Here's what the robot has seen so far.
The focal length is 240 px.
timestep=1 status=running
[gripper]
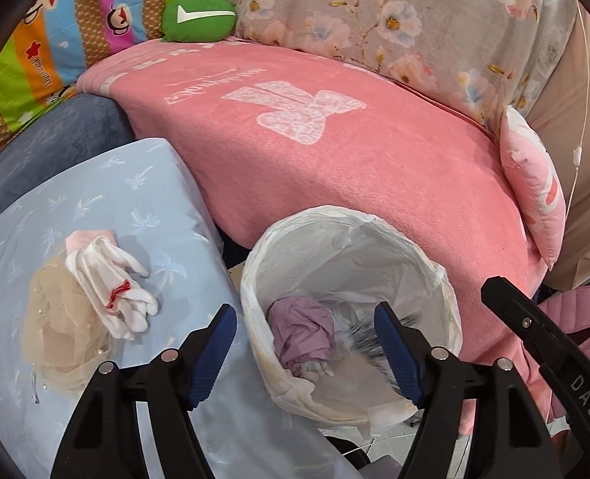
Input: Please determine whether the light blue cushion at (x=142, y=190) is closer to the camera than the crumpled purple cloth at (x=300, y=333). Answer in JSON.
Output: {"value": true}
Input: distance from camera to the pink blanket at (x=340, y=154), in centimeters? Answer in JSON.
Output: {"value_cm": 33.2}
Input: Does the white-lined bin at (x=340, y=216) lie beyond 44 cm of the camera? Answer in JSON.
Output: {"value": false}
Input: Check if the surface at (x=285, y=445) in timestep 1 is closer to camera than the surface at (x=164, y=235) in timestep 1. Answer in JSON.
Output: {"value": true}
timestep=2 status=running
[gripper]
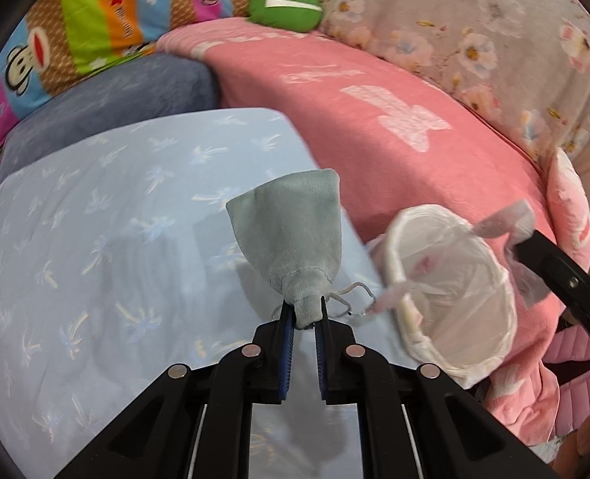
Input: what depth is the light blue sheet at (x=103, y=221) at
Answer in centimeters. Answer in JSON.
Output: {"value_cm": 22.4}
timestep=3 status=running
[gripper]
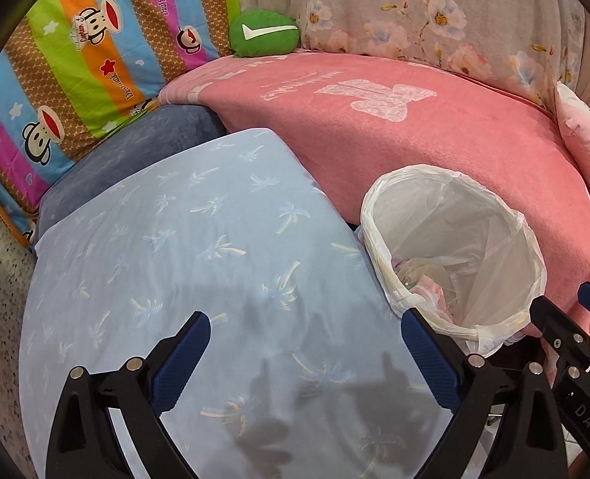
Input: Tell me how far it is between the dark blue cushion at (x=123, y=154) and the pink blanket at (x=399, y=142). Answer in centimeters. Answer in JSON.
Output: {"value_cm": 72.6}
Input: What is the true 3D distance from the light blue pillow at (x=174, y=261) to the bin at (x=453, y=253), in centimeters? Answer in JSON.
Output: {"value_cm": 44.0}
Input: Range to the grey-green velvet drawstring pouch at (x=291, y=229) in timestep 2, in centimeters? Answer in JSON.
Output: {"value_cm": 13.2}
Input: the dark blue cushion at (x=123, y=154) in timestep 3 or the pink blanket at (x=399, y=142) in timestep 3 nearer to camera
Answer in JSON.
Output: {"value": "pink blanket"}
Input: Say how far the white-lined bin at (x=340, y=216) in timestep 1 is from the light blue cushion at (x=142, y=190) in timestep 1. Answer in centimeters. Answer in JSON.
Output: {"value_cm": 27.0}
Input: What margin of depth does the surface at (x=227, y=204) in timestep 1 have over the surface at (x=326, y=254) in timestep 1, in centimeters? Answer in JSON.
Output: {"value_cm": 7.8}
